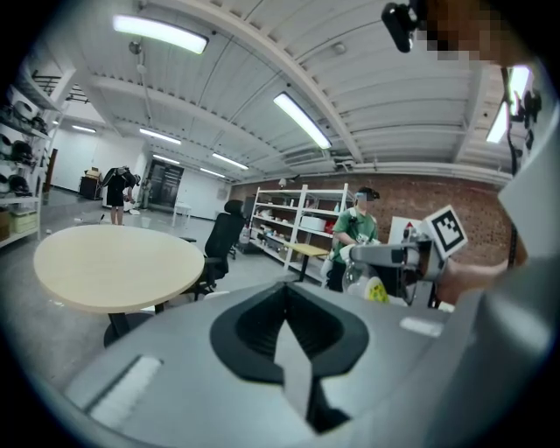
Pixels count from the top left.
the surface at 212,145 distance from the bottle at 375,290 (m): 4.49
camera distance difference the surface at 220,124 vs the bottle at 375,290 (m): 1.99
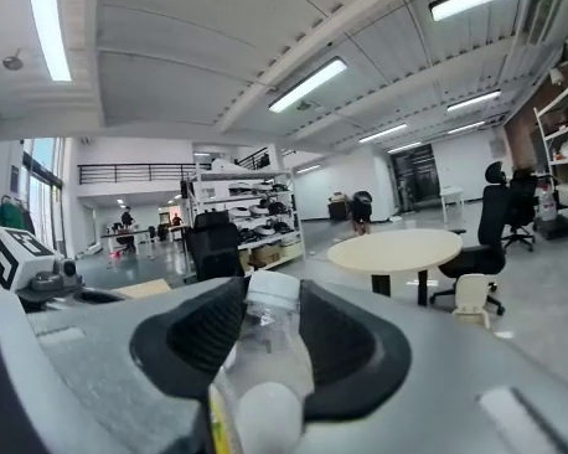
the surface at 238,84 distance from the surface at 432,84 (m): 3.26
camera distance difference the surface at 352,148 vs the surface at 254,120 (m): 1.64
